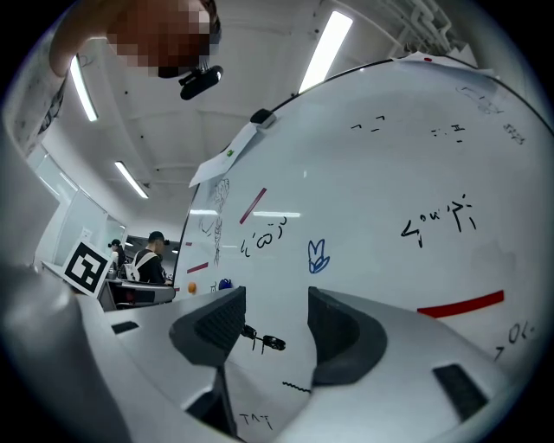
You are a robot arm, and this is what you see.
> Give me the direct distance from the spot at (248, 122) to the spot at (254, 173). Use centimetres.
roughly 252.9 cm
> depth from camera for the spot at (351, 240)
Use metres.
Roughly 0.121 m.
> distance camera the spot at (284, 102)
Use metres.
It's 0.365 m away.
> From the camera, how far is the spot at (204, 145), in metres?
The depth is 2.357 m.
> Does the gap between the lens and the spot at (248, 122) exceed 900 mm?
Yes.
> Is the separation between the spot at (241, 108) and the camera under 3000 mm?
Yes.
